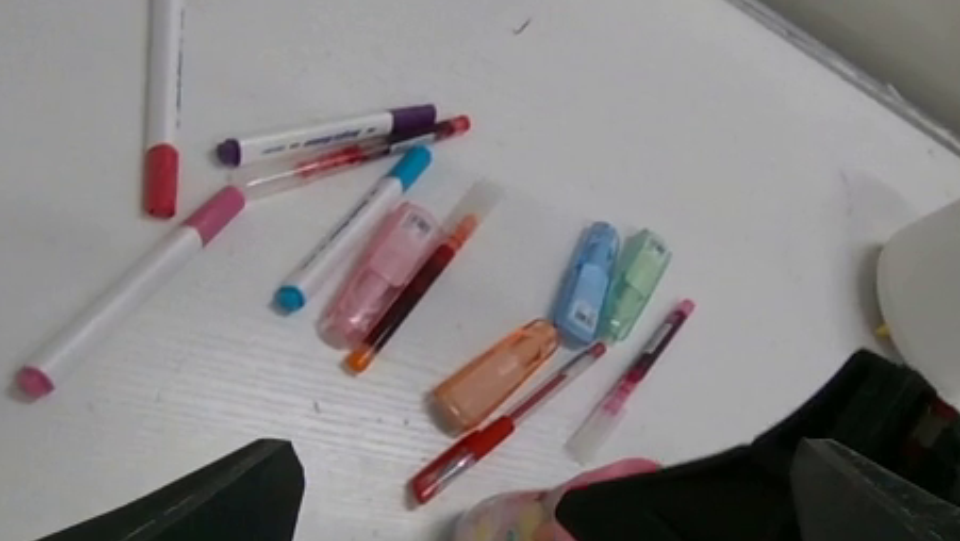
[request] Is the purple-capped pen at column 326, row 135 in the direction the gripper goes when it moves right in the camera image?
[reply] no
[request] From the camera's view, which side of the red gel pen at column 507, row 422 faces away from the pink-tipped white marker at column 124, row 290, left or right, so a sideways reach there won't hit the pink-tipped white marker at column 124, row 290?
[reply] right
